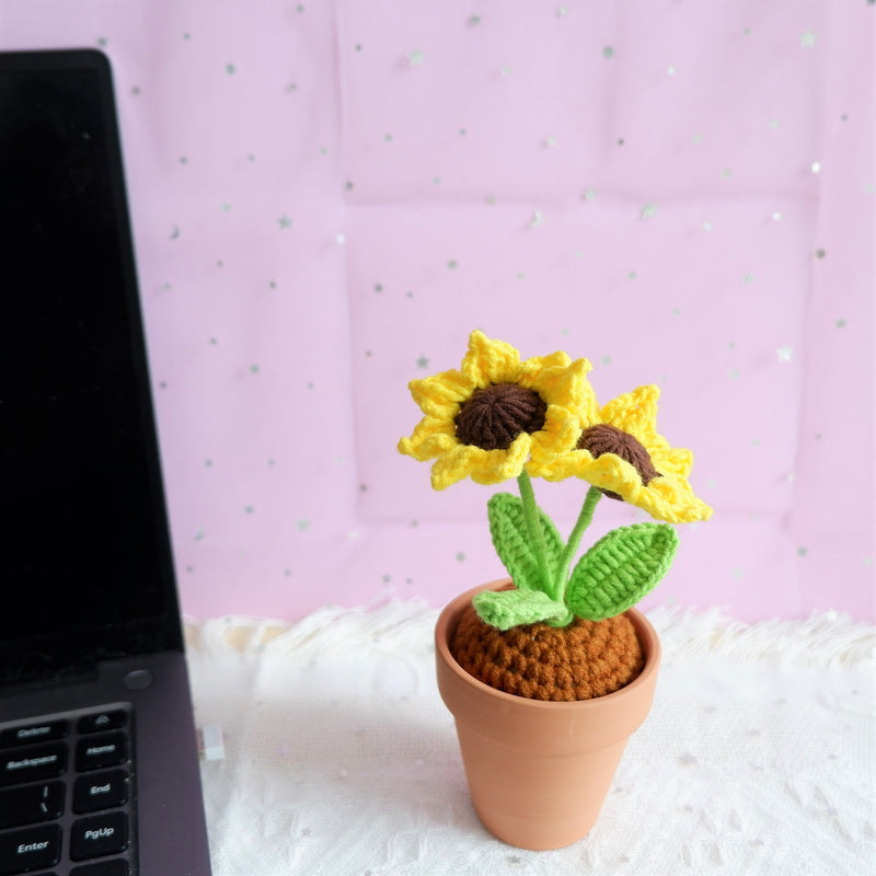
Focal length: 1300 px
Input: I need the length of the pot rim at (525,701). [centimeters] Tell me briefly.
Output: Estimated 6.9 centimetres.
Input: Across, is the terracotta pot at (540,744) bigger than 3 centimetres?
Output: yep
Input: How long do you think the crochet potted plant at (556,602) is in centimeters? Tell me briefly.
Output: Somewhere around 14.4 centimetres.
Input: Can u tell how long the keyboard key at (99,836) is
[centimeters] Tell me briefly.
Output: About 1.7 centimetres, I think.
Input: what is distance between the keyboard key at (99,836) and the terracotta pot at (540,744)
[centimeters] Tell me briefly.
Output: Roughly 12.7 centimetres in a straight line.
